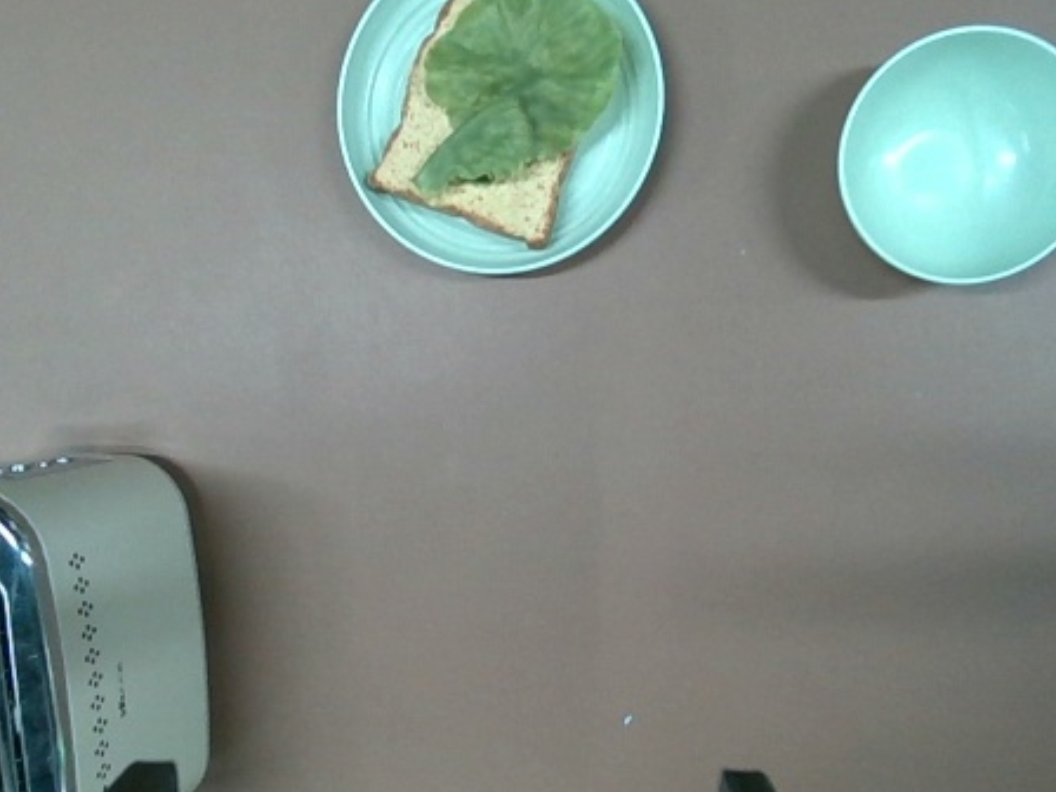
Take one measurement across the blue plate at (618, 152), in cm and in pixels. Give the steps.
Actual size ≈ 19.9 cm
Edges: (338, 103), (663, 103)
Size in pixels = 663 - 338 = 325 px
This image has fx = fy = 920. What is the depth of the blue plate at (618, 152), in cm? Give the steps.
Depth = focal length × actual size / size in pixels = 920 × 19.9 / 325 = 56.3 cm
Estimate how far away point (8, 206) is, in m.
0.621
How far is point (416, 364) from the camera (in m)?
0.596
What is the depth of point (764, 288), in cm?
56.1
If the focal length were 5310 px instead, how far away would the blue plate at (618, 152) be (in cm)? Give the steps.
Depth = focal length × actual size / size in pixels = 5310 × 19.9 / 325 = 325.1 cm
